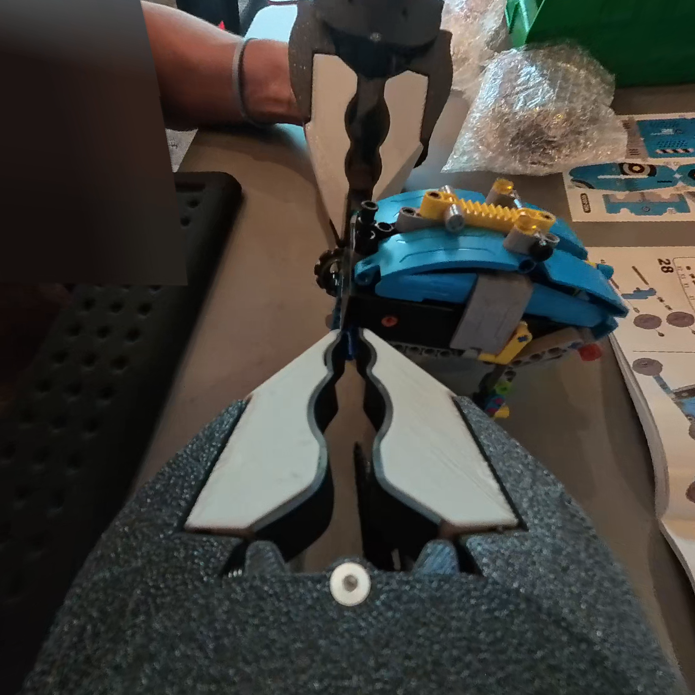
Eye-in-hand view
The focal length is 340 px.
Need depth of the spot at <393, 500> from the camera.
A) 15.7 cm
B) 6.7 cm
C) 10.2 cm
B) 6.7 cm
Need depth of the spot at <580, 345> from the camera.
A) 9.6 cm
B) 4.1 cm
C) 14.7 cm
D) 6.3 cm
C) 14.7 cm
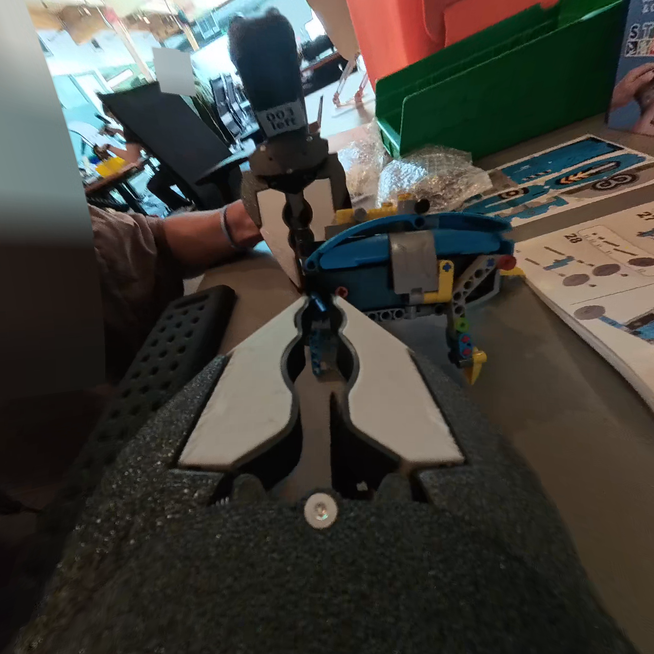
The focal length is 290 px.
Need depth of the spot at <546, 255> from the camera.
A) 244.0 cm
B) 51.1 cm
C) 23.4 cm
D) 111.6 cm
C) 23.4 cm
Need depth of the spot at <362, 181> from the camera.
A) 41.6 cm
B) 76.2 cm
A) 41.6 cm
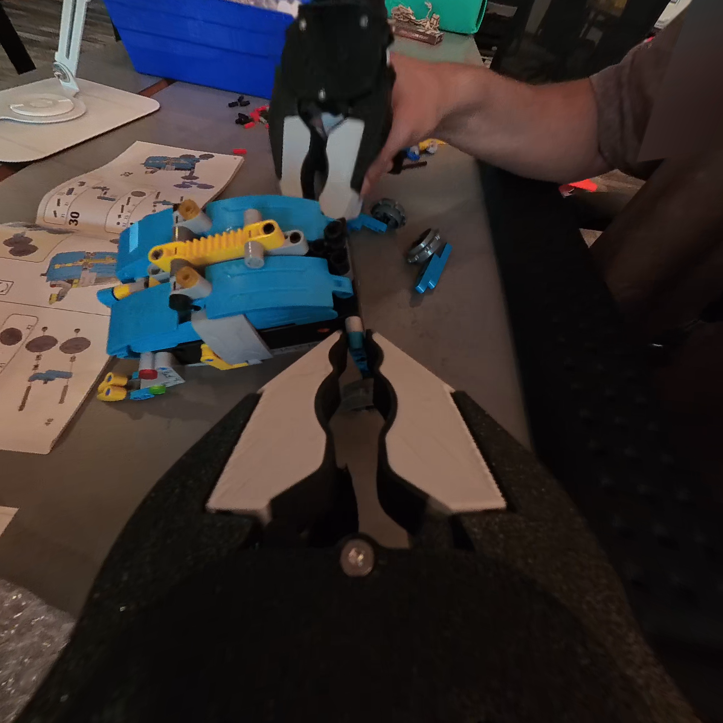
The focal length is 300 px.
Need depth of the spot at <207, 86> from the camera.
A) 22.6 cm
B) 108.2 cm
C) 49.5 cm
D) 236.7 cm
C) 49.5 cm
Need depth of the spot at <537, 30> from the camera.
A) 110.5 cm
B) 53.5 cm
A) 110.5 cm
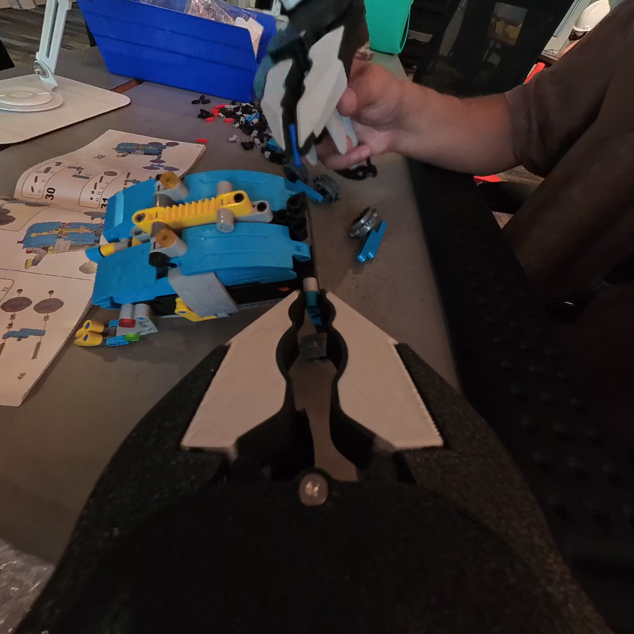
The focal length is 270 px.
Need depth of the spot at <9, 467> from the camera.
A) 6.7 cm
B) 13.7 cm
B) 13.7 cm
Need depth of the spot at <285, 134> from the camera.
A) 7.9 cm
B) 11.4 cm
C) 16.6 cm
C) 16.6 cm
